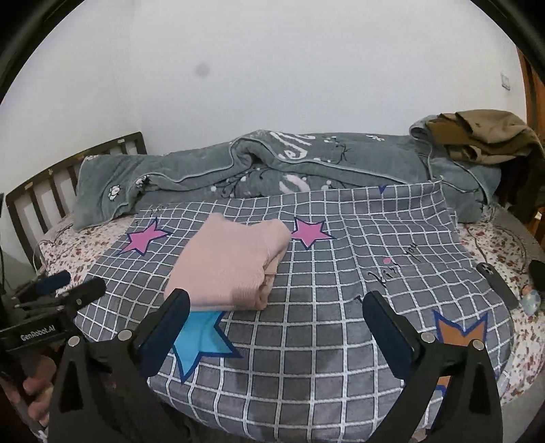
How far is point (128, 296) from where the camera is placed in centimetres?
34.4

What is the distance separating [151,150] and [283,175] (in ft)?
3.42

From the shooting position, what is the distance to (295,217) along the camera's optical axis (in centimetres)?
55.7

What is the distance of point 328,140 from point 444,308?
67.0cm

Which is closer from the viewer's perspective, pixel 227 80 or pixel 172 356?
pixel 172 356

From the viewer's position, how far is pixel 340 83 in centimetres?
75.0

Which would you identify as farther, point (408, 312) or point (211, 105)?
point (211, 105)

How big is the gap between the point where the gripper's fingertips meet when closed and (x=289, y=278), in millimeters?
252

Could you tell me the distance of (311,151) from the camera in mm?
677

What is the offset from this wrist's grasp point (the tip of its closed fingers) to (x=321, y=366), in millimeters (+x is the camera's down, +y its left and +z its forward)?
(140, -58, 103)

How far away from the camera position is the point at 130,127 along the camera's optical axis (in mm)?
971

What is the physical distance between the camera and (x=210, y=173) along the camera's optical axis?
673 mm

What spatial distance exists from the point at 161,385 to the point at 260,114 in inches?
42.17

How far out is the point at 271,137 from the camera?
2.377ft

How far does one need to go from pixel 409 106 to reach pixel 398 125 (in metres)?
0.12

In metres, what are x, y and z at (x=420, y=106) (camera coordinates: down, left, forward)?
(-0.603, -0.689, 0.690)

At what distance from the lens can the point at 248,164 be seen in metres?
0.66

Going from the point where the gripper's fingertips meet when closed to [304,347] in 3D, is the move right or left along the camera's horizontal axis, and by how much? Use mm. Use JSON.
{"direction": "right", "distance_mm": 37}

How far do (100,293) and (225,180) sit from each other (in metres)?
0.59

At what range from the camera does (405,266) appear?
0.35 metres

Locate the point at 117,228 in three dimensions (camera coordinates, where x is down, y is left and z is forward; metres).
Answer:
(-0.014, 0.599, 0.624)

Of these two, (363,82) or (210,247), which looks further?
(363,82)

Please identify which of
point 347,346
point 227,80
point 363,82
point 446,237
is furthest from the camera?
point 227,80

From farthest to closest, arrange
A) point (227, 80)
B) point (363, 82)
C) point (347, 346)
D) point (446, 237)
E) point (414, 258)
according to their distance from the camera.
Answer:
point (227, 80) → point (363, 82) → point (446, 237) → point (414, 258) → point (347, 346)

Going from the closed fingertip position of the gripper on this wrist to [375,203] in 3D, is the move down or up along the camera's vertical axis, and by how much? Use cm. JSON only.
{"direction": "up", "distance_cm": 11.8}

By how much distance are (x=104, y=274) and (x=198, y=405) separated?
405 millimetres

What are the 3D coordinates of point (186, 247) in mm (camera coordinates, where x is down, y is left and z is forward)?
(30, 178, 388)
